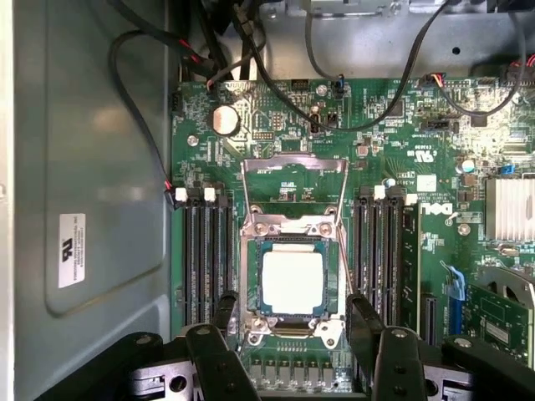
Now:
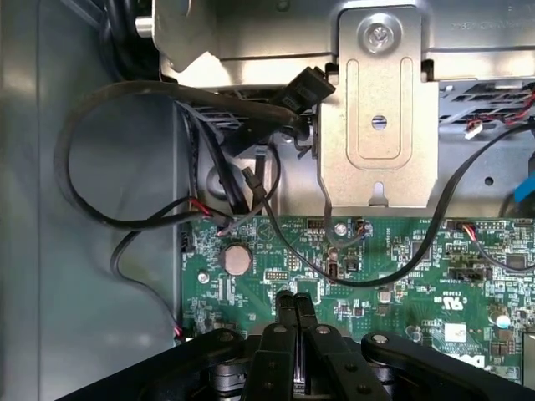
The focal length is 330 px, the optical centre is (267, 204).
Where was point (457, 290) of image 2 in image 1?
[428, 144]
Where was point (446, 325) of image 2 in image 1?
[419, 176]
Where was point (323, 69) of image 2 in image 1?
out of view
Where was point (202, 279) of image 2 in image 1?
[192, 141]
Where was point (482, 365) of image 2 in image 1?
[450, 212]
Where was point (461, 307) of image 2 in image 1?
[431, 160]
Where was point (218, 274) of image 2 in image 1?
[207, 137]
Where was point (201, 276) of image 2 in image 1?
[190, 138]
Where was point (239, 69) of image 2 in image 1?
out of view
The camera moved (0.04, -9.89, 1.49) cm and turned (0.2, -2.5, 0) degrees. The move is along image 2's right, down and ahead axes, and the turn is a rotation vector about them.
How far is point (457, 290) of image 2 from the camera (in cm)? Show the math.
Match in image 1: (428, 144)
Lens distortion: small
Without the rotation = (428, 144) rotated by (-0.2, 2.5, 0) degrees = (446, 144)
Shift in y = 144 - 290 = -146 px
Pixels from centre = 144 - 204 = -60 px
Depth = (focal length × move down - pixels from centre × move ahead) / shift = (330 × (-9.89) - (-60) × 1.49) / (-146) = (-3263.7 - (-89.4)) / (-146) = -3174.3 / (-146) = 21.7 cm
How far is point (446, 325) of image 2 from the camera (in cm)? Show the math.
Match in image 1: (419, 176)
Lens distortion: small
Without the rotation = (419, 176) rotated by (-0.2, 2.5, 0) degrees = (437, 177)
Shift in y = 177 - 325 = -148 px
Pixels from centre = 177 - 204 = -27 px
Depth = (focal length × move down - pixels from centre × move ahead) / shift = (330 × (-9.89) - (-27) × 1.49) / (-148) = (-3263.7 - (-40.23)) / (-148) = -3223.47 / (-148) = 21.8 cm
